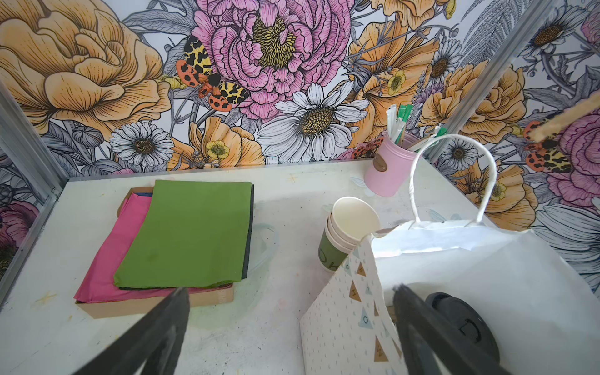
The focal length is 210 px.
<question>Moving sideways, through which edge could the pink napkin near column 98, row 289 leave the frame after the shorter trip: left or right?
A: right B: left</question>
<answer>B</answer>
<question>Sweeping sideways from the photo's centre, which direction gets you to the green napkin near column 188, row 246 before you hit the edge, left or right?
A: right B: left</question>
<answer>B</answer>
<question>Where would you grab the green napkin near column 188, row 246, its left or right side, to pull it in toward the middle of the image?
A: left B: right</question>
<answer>B</answer>
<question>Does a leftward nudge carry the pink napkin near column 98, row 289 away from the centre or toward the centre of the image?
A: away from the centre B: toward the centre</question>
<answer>A</answer>
